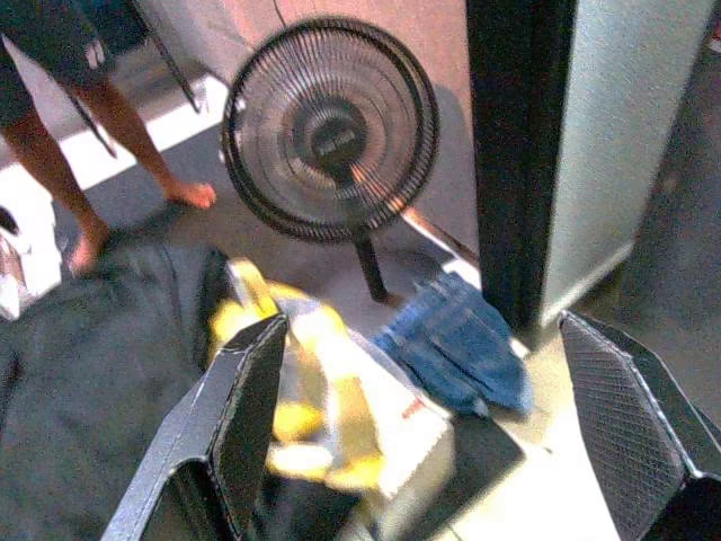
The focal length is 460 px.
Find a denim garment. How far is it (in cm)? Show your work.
Pixel: (451, 344)
Edges: (409, 301), (528, 413)
Apparent size = sqrt((528 - 409)^2 + (413 - 301)^2) = 163 px
True size ≈ 31.0 cm
Depth = focal length * true size / apparent size = 460 * 31.0 / 163 = 87.5 cm
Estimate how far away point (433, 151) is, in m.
0.72
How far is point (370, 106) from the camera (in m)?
0.70
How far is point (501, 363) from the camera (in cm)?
84.8
